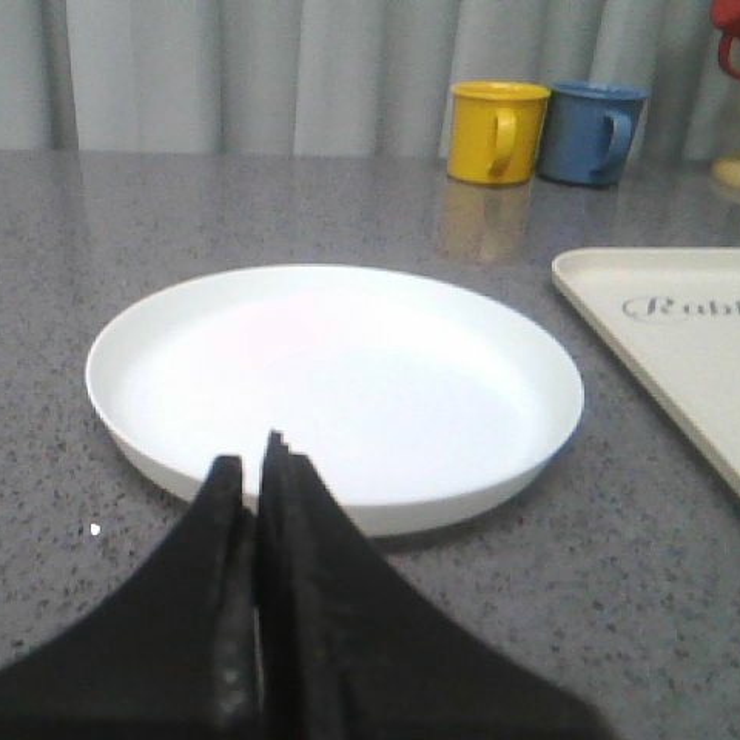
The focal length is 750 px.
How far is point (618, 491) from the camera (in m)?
0.25
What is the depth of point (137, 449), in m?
0.23
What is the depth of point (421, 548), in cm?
22.4
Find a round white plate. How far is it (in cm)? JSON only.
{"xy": [333, 386], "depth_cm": 31.1}
